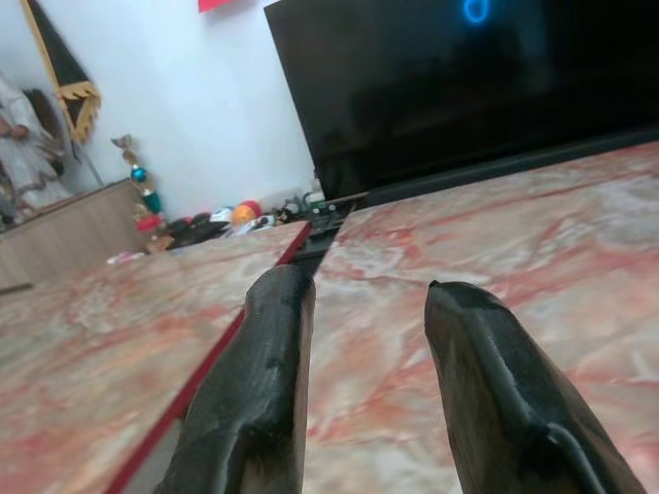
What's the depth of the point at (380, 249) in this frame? 65.7cm
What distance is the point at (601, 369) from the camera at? 31.1cm
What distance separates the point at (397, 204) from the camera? 84.4cm
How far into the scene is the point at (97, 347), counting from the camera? 65.5cm
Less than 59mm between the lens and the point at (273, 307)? no
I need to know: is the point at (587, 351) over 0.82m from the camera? no
